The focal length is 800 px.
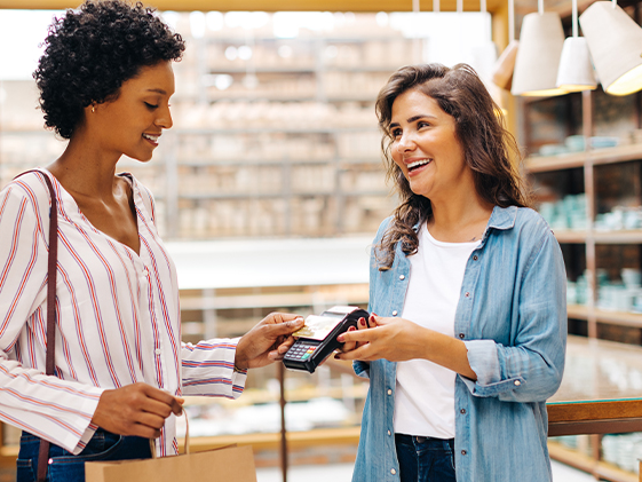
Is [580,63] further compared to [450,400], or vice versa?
[580,63]

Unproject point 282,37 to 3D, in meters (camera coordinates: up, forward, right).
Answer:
(1.53, 5.99, -0.29)

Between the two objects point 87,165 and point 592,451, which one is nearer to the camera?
point 87,165

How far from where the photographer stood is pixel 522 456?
5.16ft

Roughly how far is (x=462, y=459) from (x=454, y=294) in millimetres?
333

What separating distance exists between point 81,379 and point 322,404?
15.1 feet

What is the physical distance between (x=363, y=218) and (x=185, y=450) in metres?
4.77

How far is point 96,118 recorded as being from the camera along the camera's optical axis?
1.50m

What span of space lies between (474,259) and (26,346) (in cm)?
88

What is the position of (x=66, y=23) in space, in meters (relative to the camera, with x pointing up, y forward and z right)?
(0.40, 1.48, -0.47)

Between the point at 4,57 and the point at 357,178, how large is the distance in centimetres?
266

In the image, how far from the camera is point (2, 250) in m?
1.34

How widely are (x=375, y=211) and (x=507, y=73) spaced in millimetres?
2975

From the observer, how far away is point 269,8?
5605 millimetres

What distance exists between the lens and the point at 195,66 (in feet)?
19.7

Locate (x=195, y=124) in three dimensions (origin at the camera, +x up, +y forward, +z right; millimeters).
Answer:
(868, 5934, -936)

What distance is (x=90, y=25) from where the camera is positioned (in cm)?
147

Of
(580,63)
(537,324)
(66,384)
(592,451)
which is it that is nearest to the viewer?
(66,384)

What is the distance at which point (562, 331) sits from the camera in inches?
62.4

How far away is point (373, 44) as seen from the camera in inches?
241

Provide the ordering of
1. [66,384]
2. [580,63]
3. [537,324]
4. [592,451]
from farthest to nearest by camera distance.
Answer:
[592,451] > [580,63] > [537,324] > [66,384]

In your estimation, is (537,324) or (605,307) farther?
(605,307)

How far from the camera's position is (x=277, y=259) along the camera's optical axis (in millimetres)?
5872
